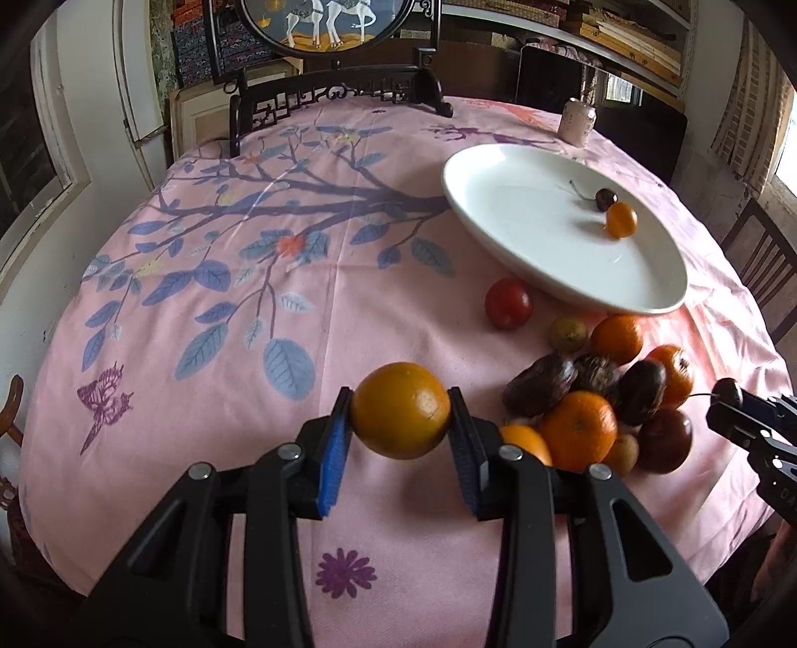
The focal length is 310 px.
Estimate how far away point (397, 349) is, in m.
0.174
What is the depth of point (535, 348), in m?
0.176
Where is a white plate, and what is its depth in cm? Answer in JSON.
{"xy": [513, 194], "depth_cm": 27.6}
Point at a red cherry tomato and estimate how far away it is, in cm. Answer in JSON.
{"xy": [507, 302], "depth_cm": 17.2}
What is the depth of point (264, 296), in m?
0.194
